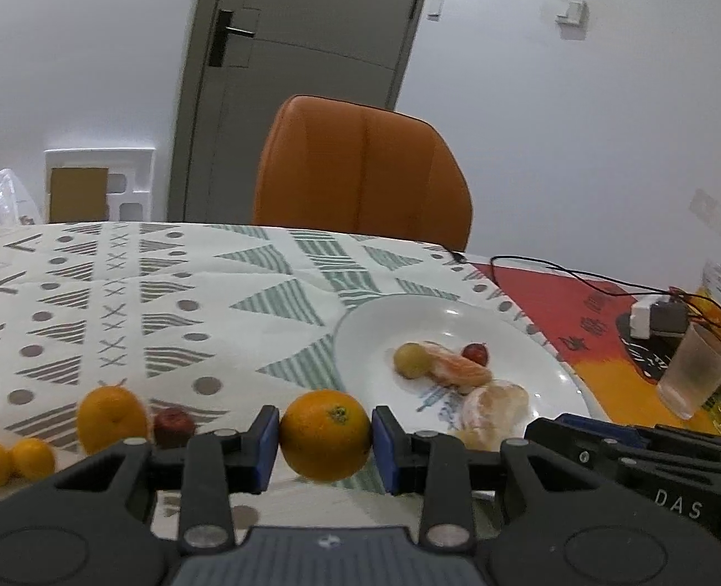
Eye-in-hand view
> Tell me the distance between the camera and the spot at <42, 60>.
a: 31.4 centimeters b: 178.4 centimeters c: 56.0 centimeters d: 100.0 centimeters
d
> Could you estimate how far the spot at <108, 152> is from the camera?
a: 129.3 centimeters b: 440.4 centimeters c: 238.6 centimeters
a
> Between the spot at <136, 258> and the spot at <52, 161>, which is nearer the lens?
a: the spot at <52, 161> b: the spot at <136, 258>
b
> How far into the scene is the spot at <506, 478>, counting from the camera?
a: 8.8 centimeters b: 2.6 centimeters c: 1.4 centimeters d: 4.8 centimeters
a
> How far off is the spot at <452, 258> from whoever took this picture?
a: 55.9 centimeters b: 26.3 centimeters
a
